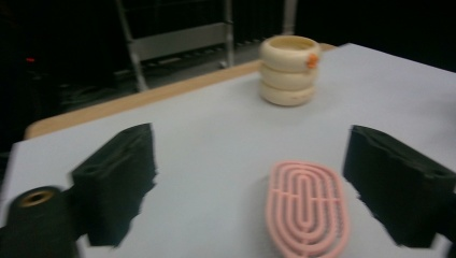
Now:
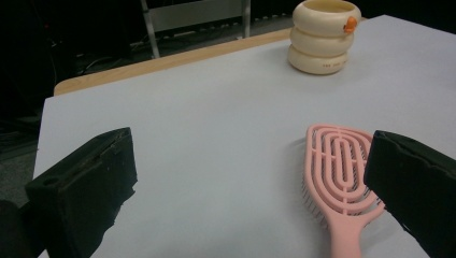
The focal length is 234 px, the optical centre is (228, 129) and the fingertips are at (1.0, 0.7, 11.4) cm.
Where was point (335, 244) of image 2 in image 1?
out of view
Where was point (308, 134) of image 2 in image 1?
[271, 173]
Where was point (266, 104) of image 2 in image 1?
[237, 140]
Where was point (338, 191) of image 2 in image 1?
[298, 233]
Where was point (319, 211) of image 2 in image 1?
[281, 254]
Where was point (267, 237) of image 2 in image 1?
out of view
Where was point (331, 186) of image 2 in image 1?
[292, 228]
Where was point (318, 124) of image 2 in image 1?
[283, 160]
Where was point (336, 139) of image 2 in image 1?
[298, 176]
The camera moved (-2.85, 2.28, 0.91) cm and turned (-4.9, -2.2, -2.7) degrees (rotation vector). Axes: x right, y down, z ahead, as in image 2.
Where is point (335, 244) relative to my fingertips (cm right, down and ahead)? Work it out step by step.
Same point in image 1: out of view, so can't triangulate
Depth ≈ 17.2 cm
Right of the camera ≈ 7.9 cm
Down from the camera ≈ 8.6 cm
Offset = (right, down, depth) - fingertips = (7.9, 8.6, 17.2) - (1.0, 0.7, 11.4) = (6.9, 7.9, 5.8) cm
Is that point where the fingertips would close? no
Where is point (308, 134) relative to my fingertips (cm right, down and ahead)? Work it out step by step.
Same point in image 1: (271, 173)
Lens distortion: small
With the camera's turn undone = (271, 173) rotated by (4.9, 2.2, 2.7) degrees = (278, 155)
Disparity in x = 278 - 308 = -30 px
Pixels from centre = 278 - 228 = 50 px
Depth = (focal length * move right - pixels from centre * move ahead) / disparity = (234 * (-2.85) - 50 * 0.91) / (-30) = (-666.9 - 45.5) / (-30) = -712.4 / (-30) = 23.7 cm
Right of the camera = (x - centre x) * depth / focal length = (308 - 228) * 23.7 / 234 = 8.1 cm
Down from the camera = (y - centre y) * depth / focal length = (134 - 129) * 23.7 / 234 = 0.5 cm
Offset = (right, down, depth) - fingertips = (8.1, 0.5, 23.7) - (1.0, 0.7, 11.4) = (7.1, -0.2, 12.3) cm
Is that point where the fingertips would close? no
